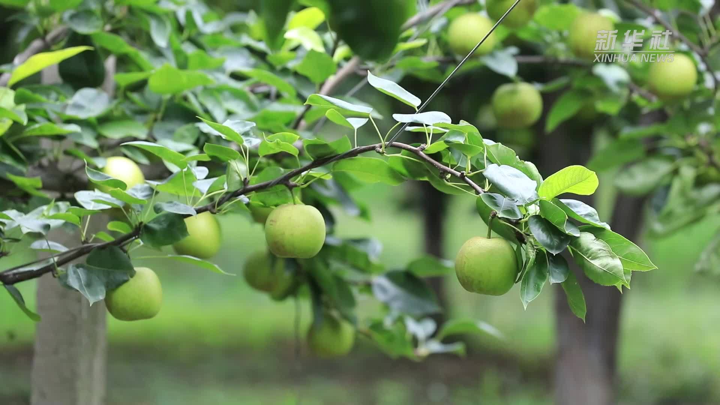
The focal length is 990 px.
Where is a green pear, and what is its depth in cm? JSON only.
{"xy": [486, 266], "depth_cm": 113.6}
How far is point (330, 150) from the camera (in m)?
1.21
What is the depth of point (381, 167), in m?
1.23
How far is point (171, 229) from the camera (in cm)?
124.5
